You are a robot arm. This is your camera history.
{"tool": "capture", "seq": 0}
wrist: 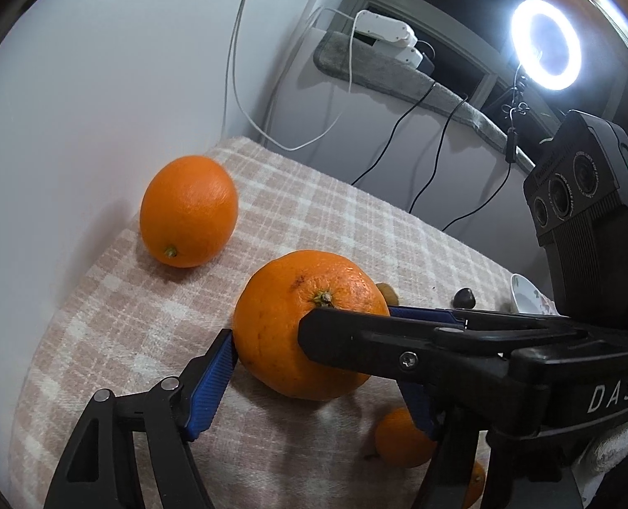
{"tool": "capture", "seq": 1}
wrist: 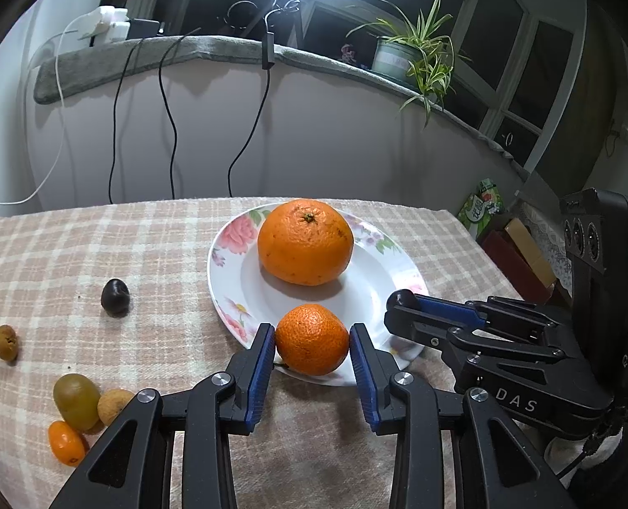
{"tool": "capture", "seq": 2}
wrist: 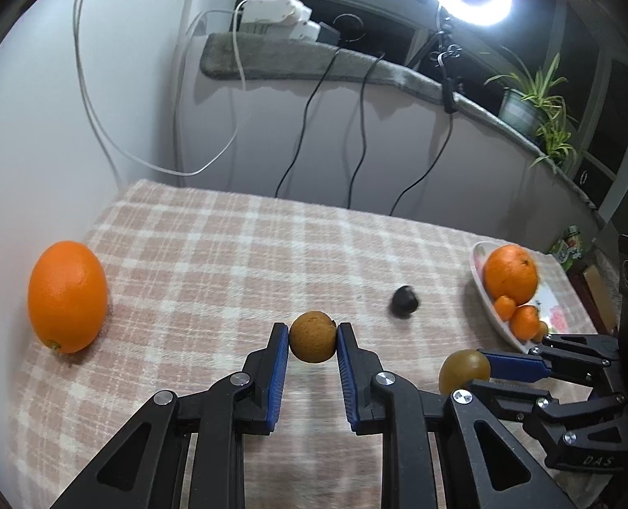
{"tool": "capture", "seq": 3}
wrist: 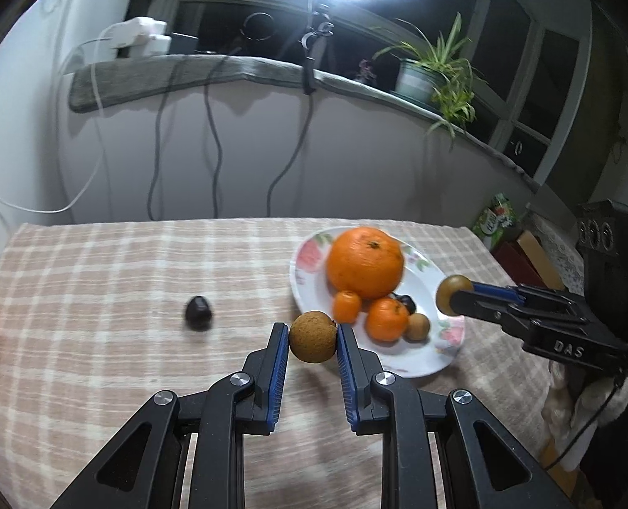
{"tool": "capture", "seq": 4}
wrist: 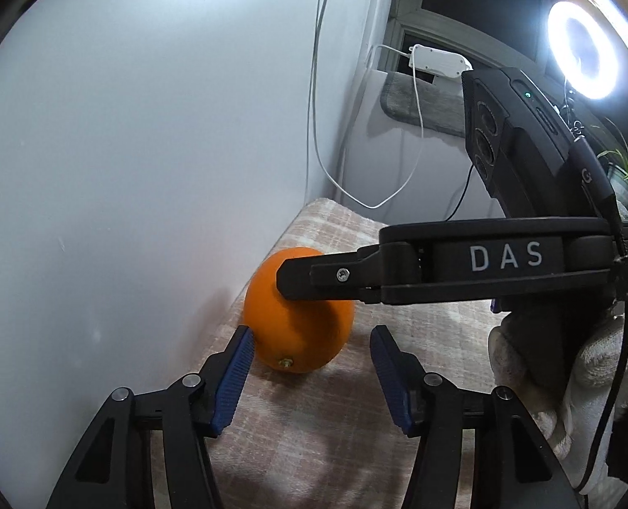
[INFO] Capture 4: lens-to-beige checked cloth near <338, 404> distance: 13cm
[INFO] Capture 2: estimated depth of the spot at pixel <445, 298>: 23cm
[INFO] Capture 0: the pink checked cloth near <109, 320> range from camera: 10cm
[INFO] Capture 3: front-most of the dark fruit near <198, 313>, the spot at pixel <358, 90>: The dark fruit near <198, 313>
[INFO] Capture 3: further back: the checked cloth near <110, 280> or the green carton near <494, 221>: The green carton
